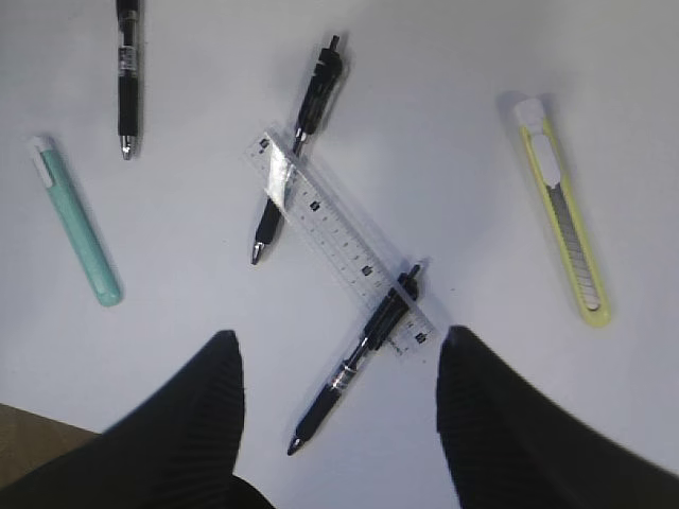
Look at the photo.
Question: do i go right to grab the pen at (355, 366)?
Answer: Yes.

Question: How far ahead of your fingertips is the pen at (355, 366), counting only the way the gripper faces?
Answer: Approximately 0.155 meters.

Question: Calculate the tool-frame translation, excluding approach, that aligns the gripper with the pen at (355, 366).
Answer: 0.014 meters right / 0.131 meters down.

